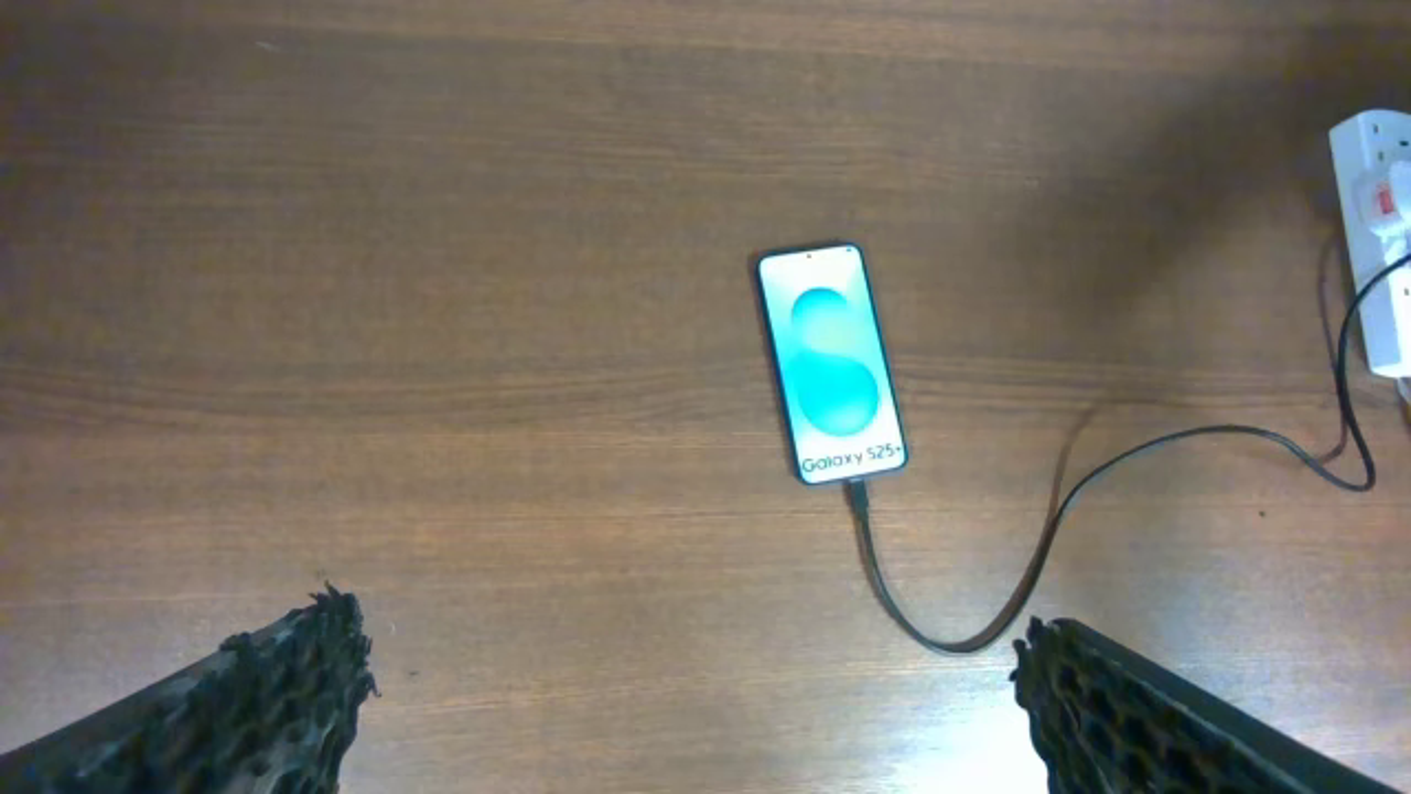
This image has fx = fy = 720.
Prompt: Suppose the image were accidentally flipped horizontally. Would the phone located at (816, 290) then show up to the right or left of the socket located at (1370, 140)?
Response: right

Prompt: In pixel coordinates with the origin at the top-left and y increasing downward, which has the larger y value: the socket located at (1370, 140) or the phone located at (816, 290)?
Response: the phone

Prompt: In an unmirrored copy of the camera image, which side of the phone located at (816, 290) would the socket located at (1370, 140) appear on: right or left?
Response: right

